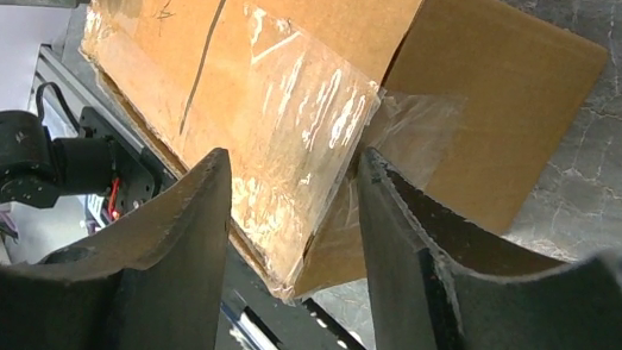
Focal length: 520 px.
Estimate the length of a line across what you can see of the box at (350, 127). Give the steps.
Real span ≈ 24.5 cm
Endpoints: (94, 0), (517, 210)
Apparent span = √((517 − 94)² + (210 − 0)²) = 472 px
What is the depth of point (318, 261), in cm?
16.0
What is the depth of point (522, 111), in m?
0.21
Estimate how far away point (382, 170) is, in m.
0.12
